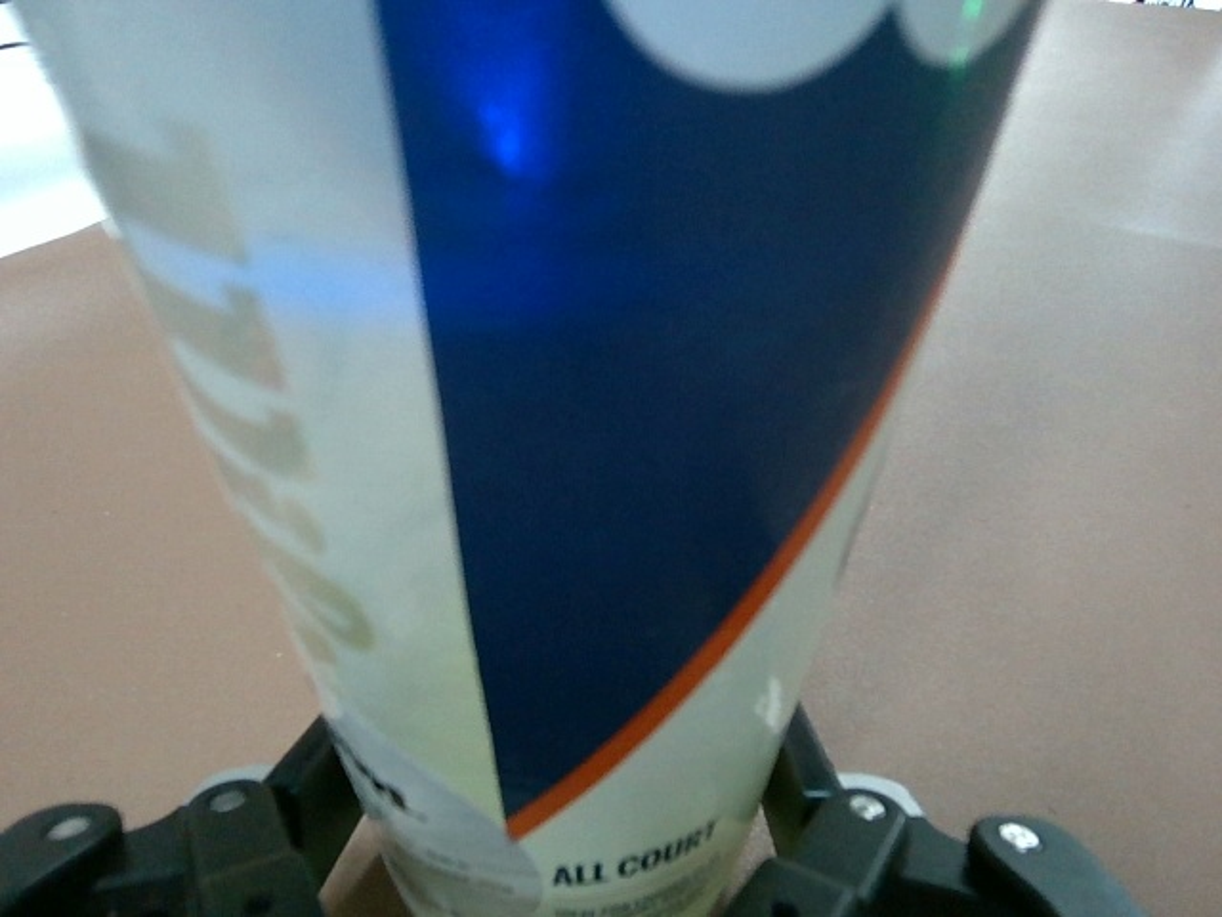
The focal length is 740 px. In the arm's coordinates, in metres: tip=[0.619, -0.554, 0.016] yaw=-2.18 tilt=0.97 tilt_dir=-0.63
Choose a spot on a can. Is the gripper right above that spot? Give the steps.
Can: at (541, 295)
Going straight down, the gripper lands at: (572, 776)
Error right in the image ≈ 0.003 m
Error up in the image ≈ -0.039 m (measured parallel to the ground, though from here the point appears above the landing spot)
Image right, in the arm's axes = (cos(yaw), sin(yaw)) = (cos(-2.18), sin(-2.18)) = (-0.572, -0.820)
Image up, in the arm's axes = (-sin(yaw), cos(yaw)) = (0.820, -0.572)
Move = error right * image right + error up * image up = 0.003 * (-0.572, -0.820) + (-0.039) * (0.820, -0.572) = (-0.034, 0.020) m
Target = tip + move = (0.619, -0.554) + (-0.034, 0.020) = (0.585, -0.534) m
Length of the move = sqrt((-0.034)^2 + 0.020^2) = 0.039 m
Lined up (within 0.02 m)? 0.039 >= 0.02, so no
